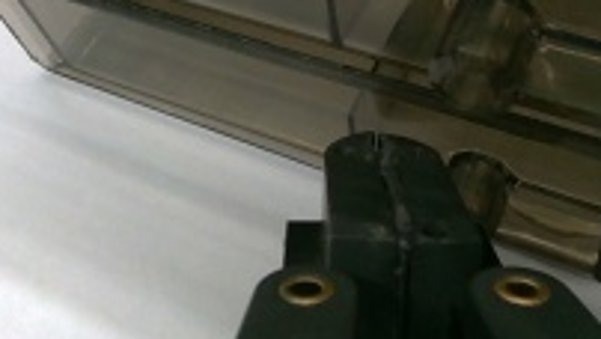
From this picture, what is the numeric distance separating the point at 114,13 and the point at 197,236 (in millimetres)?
44

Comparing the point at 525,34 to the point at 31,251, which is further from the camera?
the point at 31,251

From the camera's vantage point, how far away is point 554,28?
0.070 meters

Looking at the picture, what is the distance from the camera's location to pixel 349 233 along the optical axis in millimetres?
73

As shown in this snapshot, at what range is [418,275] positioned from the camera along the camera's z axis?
7.2 centimetres

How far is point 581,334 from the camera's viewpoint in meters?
0.061

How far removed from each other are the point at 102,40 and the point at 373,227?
0.254 feet

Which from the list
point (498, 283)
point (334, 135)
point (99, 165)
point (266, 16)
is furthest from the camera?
point (99, 165)

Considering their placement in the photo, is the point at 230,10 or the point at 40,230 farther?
the point at 40,230

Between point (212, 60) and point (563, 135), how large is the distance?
6.0cm

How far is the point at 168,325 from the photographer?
0.117 m

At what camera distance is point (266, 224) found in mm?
124

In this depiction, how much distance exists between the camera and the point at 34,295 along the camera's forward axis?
0.124 m

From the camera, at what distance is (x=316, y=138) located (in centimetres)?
12.0

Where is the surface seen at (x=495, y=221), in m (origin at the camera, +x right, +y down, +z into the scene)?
(0.028, 0.007, 0.093)

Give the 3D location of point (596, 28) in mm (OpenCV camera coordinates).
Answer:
(32, -15, 67)

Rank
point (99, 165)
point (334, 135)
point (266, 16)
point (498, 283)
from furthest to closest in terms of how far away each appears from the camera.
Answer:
point (99, 165) → point (334, 135) → point (266, 16) → point (498, 283)

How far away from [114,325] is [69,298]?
1.1cm

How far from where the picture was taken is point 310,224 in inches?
3.46

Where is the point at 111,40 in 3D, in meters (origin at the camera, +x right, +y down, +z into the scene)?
(-0.036, -0.025, 0.125)

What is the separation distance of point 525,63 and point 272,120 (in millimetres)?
60

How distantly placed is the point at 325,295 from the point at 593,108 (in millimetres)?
36

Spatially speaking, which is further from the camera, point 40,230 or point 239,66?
point 40,230
